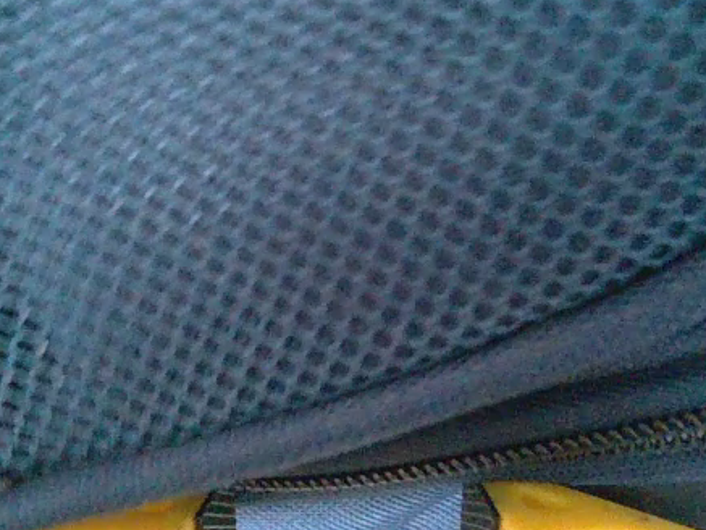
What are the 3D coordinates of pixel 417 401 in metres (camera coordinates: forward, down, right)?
(0.074, 0.016, 0.007)

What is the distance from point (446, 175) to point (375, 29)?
0.055 ft

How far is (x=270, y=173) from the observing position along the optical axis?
0.068 meters

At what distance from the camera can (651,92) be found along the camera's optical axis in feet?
0.210

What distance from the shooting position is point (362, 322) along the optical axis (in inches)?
2.85

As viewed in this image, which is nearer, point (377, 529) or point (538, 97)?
point (538, 97)

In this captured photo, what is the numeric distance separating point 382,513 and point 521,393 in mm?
32

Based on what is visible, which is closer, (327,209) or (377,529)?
(327,209)

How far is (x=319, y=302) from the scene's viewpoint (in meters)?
0.071

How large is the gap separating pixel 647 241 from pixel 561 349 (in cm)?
1.5

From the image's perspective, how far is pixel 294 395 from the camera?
0.074 m

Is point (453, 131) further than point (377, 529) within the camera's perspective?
No

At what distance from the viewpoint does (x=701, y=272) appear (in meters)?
0.069

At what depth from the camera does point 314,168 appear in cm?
6.7

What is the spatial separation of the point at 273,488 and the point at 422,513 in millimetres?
22

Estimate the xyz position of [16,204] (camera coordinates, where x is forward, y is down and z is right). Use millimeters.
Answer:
(71, -7, -38)

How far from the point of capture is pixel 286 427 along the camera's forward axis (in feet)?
0.241

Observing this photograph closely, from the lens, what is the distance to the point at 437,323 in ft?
0.244

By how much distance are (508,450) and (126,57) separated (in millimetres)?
66

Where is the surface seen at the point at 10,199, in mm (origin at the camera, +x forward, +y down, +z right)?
(71, -7, -39)
